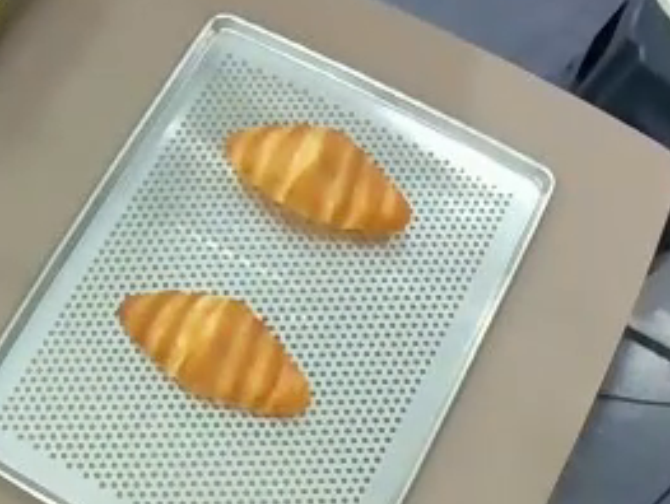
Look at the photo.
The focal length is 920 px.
**distance from camera to point (301,421)?**
~25.4 inches

**Hey, which is nearer the camera, point (617,19) or point (26,146)?**
point (26,146)

**Estimate the distance from the camera to point (75,301).**
~26.0 inches

